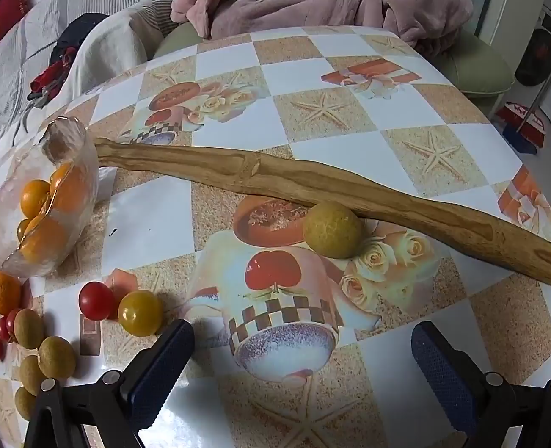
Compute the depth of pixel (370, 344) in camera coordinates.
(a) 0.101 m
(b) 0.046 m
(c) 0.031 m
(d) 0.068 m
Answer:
a
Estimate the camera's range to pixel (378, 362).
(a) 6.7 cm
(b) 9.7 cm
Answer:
b
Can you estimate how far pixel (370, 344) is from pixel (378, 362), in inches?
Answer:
0.4 in
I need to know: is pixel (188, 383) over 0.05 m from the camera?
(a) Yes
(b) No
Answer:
a
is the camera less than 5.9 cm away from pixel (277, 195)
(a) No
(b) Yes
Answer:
a
